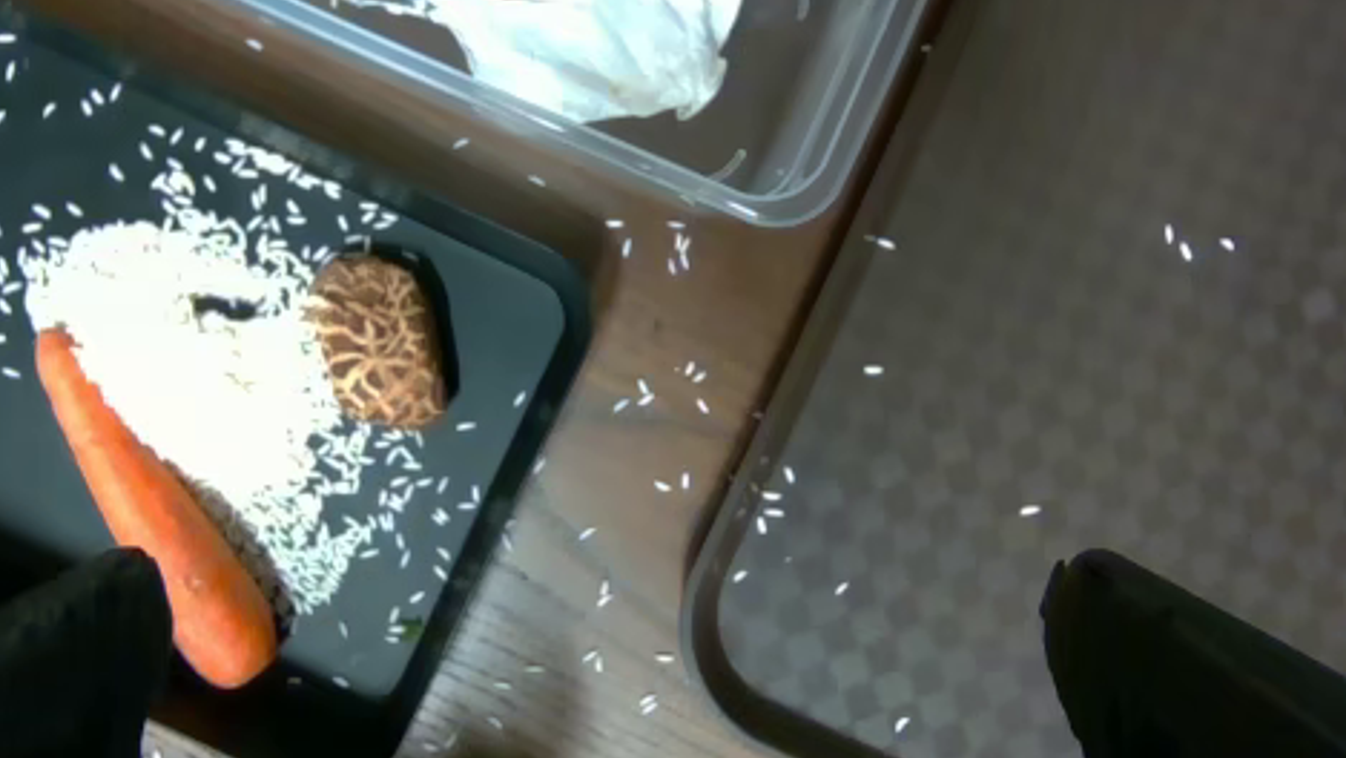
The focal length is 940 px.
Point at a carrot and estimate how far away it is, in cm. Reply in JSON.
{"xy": [153, 512], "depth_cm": 31.1}
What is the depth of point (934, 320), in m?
0.34
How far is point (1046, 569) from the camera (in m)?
0.34
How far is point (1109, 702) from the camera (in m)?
0.09
